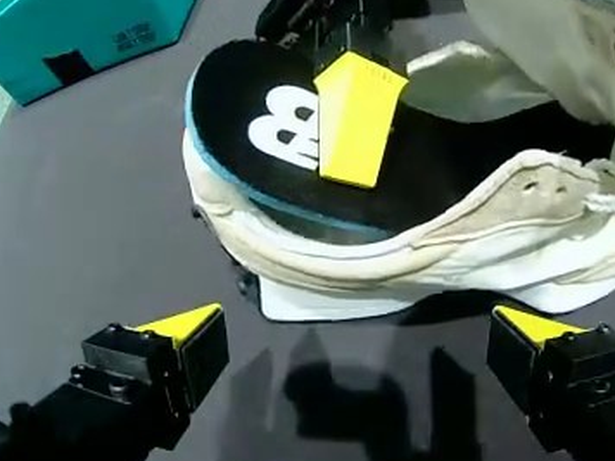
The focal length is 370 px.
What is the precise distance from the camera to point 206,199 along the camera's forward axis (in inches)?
4.60

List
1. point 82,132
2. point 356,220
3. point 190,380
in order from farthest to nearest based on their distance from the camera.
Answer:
point 82,132 → point 356,220 → point 190,380

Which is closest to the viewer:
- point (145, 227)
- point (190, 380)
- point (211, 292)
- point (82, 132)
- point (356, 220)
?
point (190, 380)

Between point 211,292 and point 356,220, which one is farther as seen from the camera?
point 211,292

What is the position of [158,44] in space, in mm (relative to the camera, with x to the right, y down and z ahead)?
(-167, -186, 328)

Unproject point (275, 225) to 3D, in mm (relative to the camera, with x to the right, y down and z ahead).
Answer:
(-11, -2, 123)

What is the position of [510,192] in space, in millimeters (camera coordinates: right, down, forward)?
(60, -10, 97)

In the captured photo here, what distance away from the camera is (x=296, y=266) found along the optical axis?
12.2 cm

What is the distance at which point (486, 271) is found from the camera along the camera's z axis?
0.407 ft

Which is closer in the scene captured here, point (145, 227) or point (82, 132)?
point (145, 227)

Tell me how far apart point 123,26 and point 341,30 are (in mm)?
313

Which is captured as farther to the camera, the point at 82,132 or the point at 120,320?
the point at 82,132

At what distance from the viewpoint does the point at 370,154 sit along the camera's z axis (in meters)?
0.113

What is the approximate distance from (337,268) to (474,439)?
0.412ft

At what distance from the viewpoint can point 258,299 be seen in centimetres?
20.9

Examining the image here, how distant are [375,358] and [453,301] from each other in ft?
0.167

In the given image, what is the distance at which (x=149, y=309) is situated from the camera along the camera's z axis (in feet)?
0.740

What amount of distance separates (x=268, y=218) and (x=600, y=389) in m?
0.107

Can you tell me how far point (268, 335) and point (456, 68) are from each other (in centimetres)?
16.6

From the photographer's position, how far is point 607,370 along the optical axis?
5.5 cm

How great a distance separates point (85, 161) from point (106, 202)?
6.8 centimetres

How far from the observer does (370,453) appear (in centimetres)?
16.4

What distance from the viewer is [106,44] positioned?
12.50 inches
